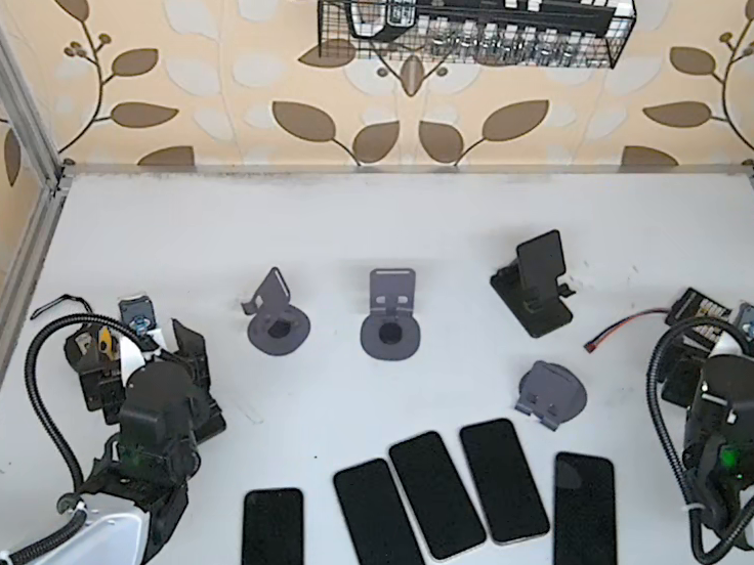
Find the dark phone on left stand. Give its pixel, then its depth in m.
(387, 545), 0.852 m
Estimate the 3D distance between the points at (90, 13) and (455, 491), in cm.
80.3
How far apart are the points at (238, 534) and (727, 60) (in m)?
0.94
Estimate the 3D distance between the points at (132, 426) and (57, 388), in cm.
39.5
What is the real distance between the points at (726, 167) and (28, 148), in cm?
114.1
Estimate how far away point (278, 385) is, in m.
1.01
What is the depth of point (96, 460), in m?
0.70
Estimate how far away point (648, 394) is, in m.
0.72
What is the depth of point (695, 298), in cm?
105.2
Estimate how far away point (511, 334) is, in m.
1.04
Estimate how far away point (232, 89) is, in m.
1.15
